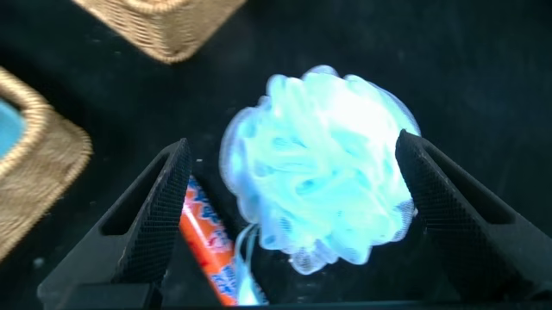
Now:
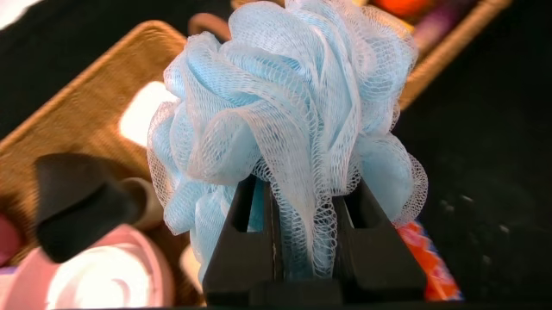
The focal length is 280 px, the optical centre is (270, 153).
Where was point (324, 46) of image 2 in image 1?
moved
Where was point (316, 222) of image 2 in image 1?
moved
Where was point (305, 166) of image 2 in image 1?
moved
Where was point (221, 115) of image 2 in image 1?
moved
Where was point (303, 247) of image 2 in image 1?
moved
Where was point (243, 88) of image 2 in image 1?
moved
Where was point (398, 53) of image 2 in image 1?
moved
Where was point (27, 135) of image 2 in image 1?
out of view
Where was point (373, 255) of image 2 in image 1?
on the gripper
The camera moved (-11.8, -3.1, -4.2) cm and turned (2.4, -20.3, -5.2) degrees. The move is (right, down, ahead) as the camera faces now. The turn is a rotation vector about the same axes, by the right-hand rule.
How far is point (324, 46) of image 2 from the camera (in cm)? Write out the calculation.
Match in image 1: it moved, so can't triangulate
Depth ≈ 9.1 cm
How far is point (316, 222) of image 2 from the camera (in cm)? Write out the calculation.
Match in image 1: it moved, so can't triangulate
Depth ≈ 9.0 cm
